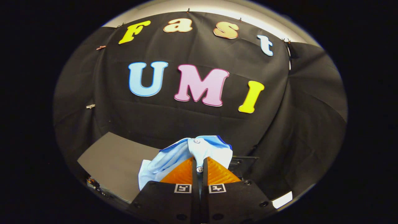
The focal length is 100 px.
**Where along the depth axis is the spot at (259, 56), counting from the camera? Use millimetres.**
Maybe 549 mm.

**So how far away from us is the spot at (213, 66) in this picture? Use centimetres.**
Approximately 58.9 cm.

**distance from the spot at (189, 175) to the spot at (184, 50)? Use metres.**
It's about 0.718 m.

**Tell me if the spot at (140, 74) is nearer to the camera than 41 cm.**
No

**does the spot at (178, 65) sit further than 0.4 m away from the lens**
Yes

